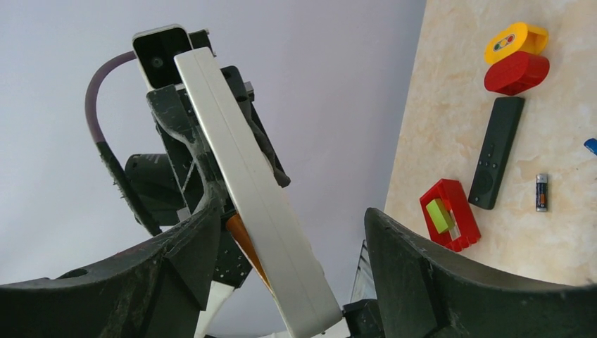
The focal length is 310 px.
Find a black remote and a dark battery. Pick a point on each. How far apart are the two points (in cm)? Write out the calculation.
Black remote: pixel (503, 126), depth ≈ 39.4 cm
Dark battery: pixel (541, 177), depth ≈ 34.0 cm
Gap across the image ≈ 6.6 cm
Depth gap = 39.4 − 34.0 = 5.4 cm
Total distance = √(gap across the image² + depth gap²) = √(6.6² + 5.4²) = 8.5 cm
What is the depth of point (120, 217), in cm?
65.9
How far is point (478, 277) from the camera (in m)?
0.07
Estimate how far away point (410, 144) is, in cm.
62.3
